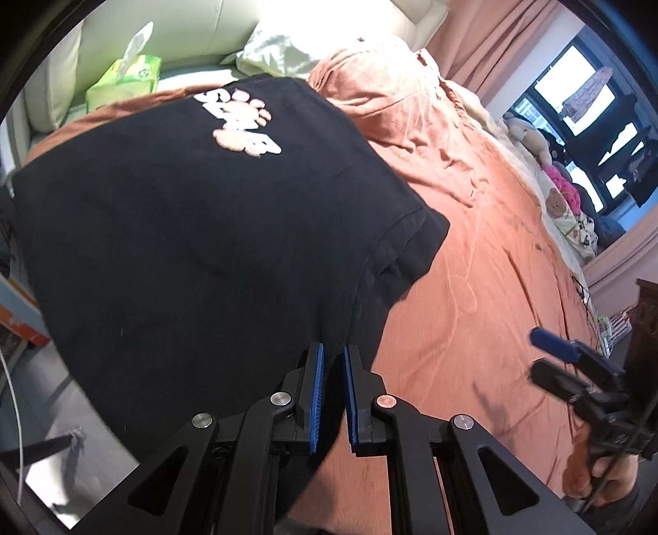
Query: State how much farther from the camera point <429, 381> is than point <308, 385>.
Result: 4.2 inches
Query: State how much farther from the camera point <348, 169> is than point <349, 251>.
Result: 1.9 inches
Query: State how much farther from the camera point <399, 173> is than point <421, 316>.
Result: 4.9 inches
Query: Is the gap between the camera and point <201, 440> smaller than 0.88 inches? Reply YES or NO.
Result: NO
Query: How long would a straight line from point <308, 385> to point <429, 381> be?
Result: 5.9 inches
